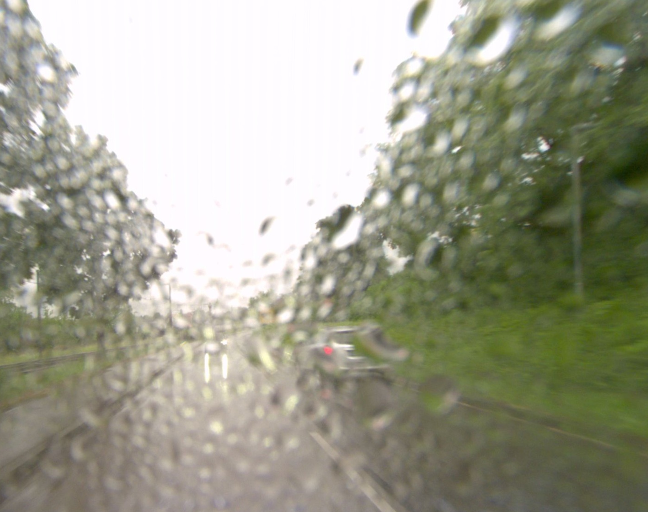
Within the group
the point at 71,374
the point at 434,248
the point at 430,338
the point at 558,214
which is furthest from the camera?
the point at 558,214

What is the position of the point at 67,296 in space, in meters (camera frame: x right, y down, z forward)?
(-10.40, 1.44, 15.21)

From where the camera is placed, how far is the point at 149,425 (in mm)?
6648

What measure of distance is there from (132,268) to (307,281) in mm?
27162

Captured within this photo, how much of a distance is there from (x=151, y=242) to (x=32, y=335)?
172 feet

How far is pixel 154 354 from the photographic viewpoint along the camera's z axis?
948 inches

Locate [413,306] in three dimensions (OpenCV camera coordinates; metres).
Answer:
(5.44, 3.43, 29.34)

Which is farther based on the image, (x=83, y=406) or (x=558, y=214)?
(x=558, y=214)

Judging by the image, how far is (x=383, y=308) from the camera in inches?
1353

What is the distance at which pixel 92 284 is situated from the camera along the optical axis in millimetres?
18471

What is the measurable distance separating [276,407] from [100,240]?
36.2 feet

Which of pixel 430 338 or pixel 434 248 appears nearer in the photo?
pixel 430 338

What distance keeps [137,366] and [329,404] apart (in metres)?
10.8

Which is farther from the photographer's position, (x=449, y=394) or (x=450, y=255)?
(x=450, y=255)

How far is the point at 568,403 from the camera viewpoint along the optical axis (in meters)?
8.48

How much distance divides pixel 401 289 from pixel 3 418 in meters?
29.0

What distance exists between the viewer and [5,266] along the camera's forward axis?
25.4 ft

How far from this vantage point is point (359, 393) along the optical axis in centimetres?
823

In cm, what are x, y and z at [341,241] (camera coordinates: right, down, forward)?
(126, -126, 4564)

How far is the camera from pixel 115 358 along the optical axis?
17192 mm

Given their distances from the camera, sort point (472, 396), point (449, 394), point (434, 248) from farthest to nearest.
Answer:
point (434, 248)
point (449, 394)
point (472, 396)

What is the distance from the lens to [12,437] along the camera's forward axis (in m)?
5.00

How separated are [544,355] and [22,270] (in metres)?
11.2
